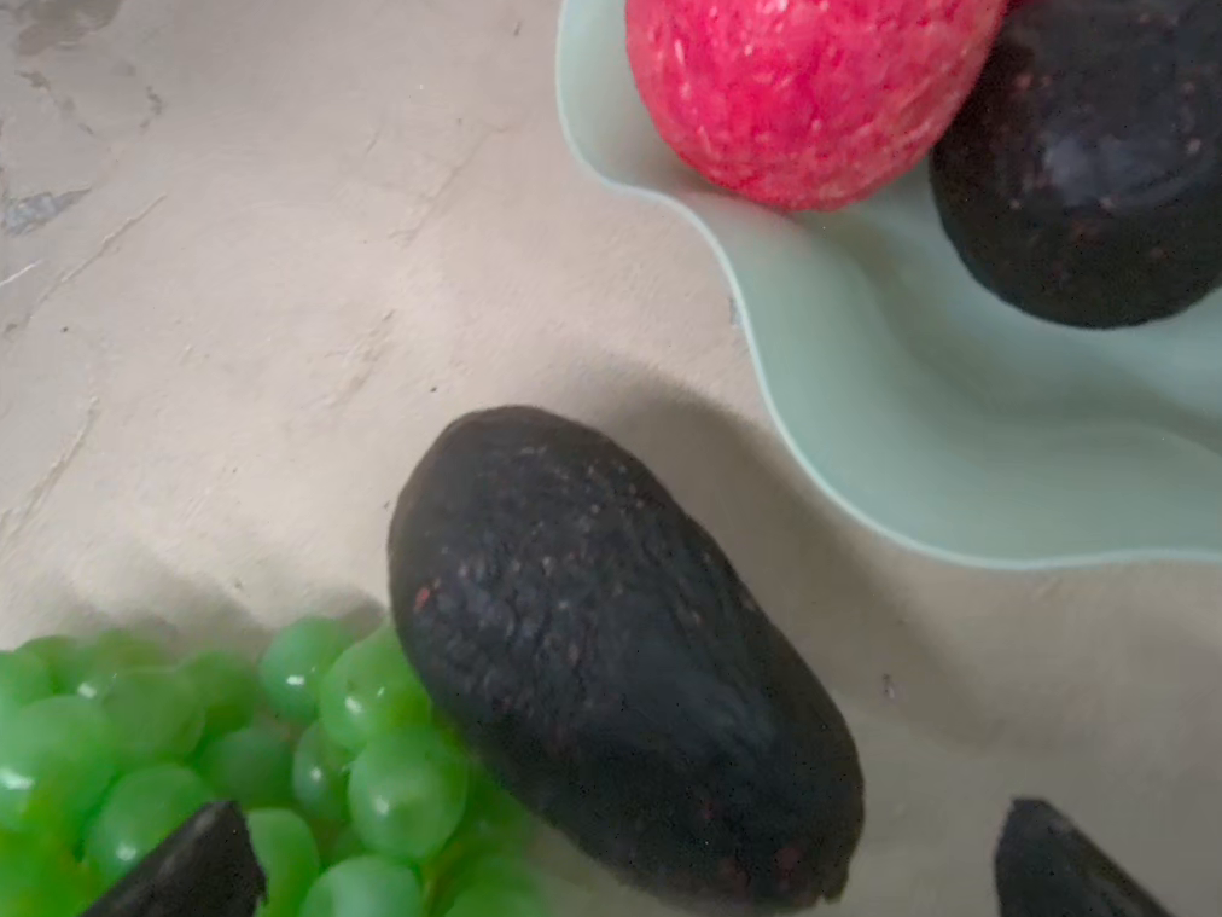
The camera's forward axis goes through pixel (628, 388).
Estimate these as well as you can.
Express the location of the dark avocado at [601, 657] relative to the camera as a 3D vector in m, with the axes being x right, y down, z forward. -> [-0.003, 0.036, 0.119]
